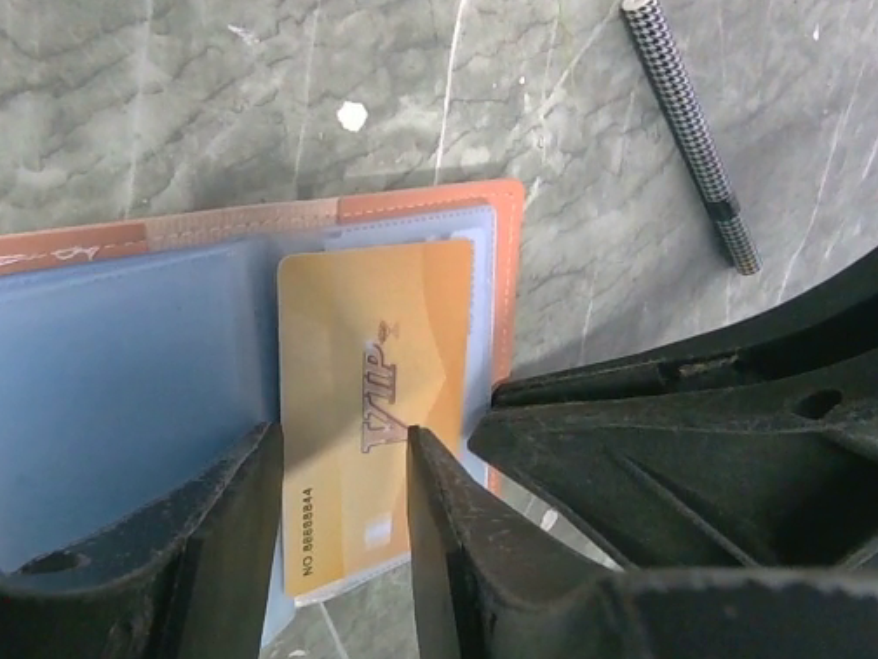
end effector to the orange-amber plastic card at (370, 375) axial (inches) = 0.8
